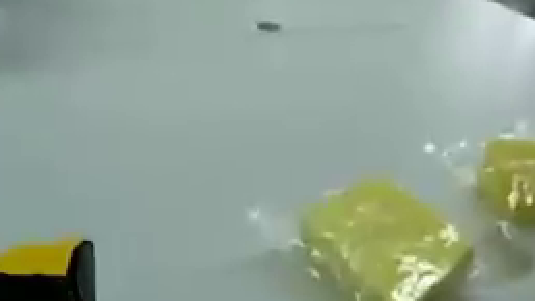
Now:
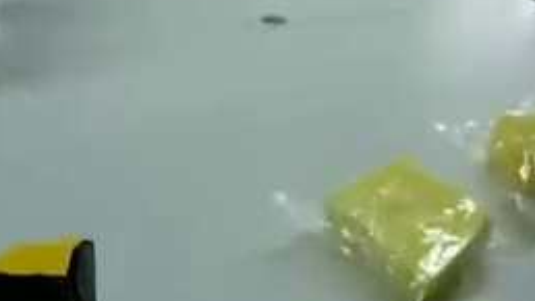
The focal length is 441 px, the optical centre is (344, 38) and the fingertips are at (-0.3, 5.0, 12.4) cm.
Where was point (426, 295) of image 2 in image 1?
out of view
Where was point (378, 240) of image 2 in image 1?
[352, 265]
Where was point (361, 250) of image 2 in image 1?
[332, 274]
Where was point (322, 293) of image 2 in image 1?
out of view
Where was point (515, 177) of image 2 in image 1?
[503, 204]
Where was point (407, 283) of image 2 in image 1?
out of view
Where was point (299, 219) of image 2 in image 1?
[272, 236]
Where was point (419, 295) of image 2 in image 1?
out of view
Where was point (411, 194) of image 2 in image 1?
[391, 217]
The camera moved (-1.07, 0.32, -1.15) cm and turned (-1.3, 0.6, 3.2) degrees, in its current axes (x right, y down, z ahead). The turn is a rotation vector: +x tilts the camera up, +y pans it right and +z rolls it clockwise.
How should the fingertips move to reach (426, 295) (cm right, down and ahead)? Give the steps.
In image 1: out of view, so can't triangulate
Depth ~ 21.5 cm
Right of the camera ~ 4.6 cm
Down from the camera ~ 14.5 cm
From the fingertips = (right, down, depth) - fingertips = (4.6, 14.5, 21.5) - (-0.3, 5.0, 12.4) = (4.9, 9.5, 9.1) cm
If I closed now, would that point be between the fingertips? no
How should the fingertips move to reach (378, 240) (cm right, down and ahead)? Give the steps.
In image 1: (352, 265)
Lens distortion: too large to triangulate
Depth ~ 23.3 cm
Right of the camera ~ 1.9 cm
Down from the camera ~ 11.6 cm
From the fingertips = (right, down, depth) - fingertips = (1.9, 11.6, 23.3) - (-0.3, 5.0, 12.4) = (2.2, 6.6, 10.9) cm
If I closed now, would that point be between the fingertips? no
